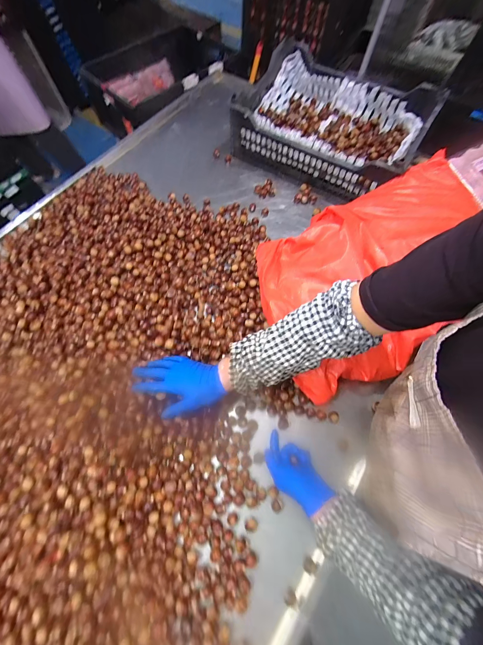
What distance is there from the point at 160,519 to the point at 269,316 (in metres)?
0.440

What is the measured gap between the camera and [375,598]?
0.333 meters

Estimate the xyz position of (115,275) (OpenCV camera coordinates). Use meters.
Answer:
(-0.306, -0.114, 0.644)

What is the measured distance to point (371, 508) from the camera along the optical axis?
0.444 meters

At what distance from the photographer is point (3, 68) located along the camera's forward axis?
1170 millimetres

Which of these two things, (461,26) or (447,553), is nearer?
(447,553)

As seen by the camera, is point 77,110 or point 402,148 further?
point 77,110

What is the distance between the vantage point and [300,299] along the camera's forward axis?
0.577 meters

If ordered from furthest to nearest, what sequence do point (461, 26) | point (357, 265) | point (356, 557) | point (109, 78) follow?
point (461, 26) → point (109, 78) → point (357, 265) → point (356, 557)

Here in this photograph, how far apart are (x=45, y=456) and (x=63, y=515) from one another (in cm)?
10.6

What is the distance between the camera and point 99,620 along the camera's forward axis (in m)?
0.415

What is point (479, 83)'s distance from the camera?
95.0cm

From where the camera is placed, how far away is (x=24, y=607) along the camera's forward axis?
16.63 inches

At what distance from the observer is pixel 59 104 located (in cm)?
170.0

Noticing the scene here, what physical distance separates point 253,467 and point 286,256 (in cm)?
47.0

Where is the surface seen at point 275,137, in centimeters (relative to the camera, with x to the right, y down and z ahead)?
(9.5, -51.1, 73.2)

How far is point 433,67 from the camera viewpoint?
1582 mm

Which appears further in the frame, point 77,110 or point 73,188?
point 77,110

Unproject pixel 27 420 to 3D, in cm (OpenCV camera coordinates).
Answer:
(-41.9, 19.2, 51.9)

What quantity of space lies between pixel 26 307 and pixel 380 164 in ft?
2.989

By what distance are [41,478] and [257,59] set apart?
169.7cm

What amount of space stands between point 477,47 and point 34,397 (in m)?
1.732

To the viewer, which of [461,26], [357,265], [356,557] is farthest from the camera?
[461,26]
